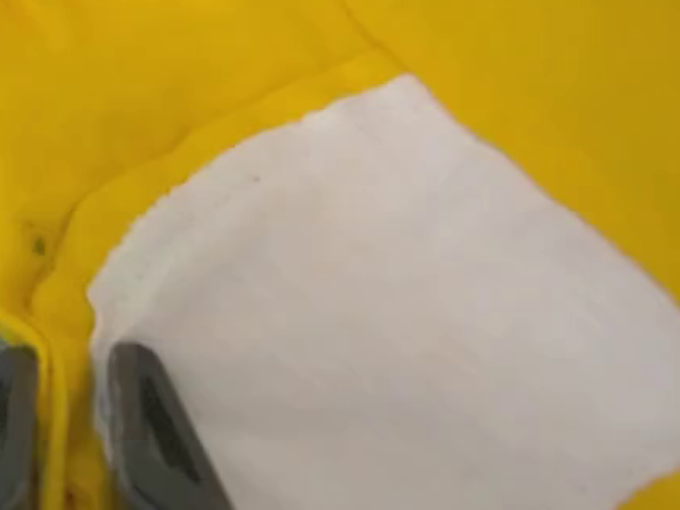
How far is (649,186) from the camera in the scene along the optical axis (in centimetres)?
13.9

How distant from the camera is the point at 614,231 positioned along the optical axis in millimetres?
133

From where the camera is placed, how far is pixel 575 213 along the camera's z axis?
132mm

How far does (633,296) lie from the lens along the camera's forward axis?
130 millimetres

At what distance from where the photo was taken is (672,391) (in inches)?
4.88
